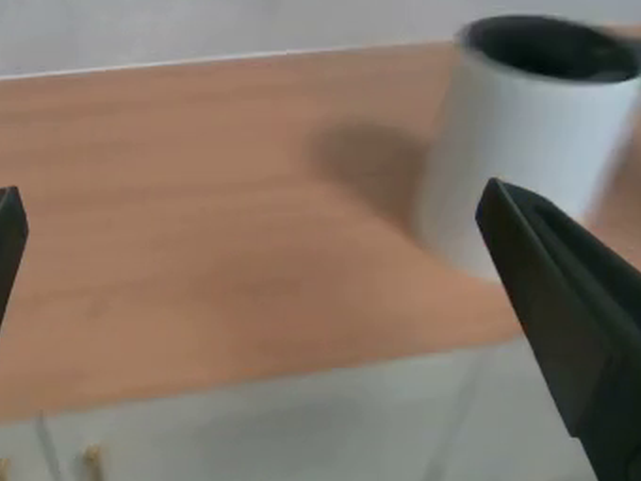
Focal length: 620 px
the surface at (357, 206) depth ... 674 mm.
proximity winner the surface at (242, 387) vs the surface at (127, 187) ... The surface at (242, 387).
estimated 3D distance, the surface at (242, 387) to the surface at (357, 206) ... 259 mm.
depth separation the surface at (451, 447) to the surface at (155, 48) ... 183 mm.
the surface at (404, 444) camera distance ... 681 mm.
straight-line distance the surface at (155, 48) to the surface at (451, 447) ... 682 mm.
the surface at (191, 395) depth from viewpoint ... 474 mm.
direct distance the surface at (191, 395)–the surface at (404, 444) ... 294 mm.
